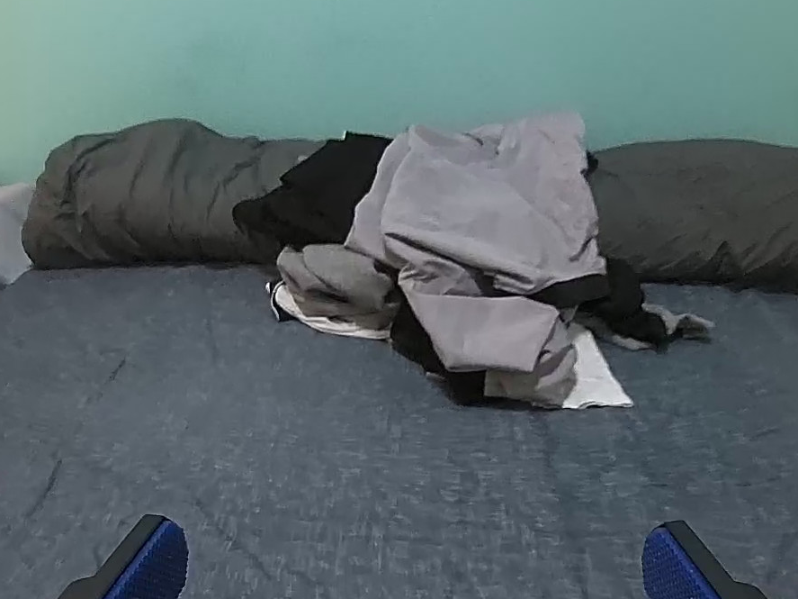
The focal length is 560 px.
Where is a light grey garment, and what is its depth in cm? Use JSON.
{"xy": [484, 219], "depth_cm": 78.9}
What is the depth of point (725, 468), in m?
0.580
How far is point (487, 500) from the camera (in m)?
0.547
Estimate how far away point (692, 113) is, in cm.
103.9
